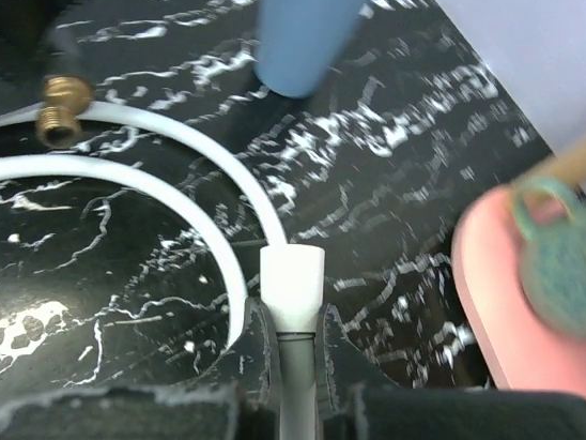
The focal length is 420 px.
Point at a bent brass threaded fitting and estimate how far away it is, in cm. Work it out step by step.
Location: (67, 95)
Endpoints: (55, 148), (72, 76)
Span in pixels = √((72 - 55)² + (148 - 76)²) = 74 px
True span ≈ 4.4 cm
Distance from the camera = focal length · true span / span in pixels = 420 · 4.4 / 74 = 25.0 cm
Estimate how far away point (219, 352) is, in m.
0.286
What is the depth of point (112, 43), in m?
0.346
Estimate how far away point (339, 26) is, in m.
0.303
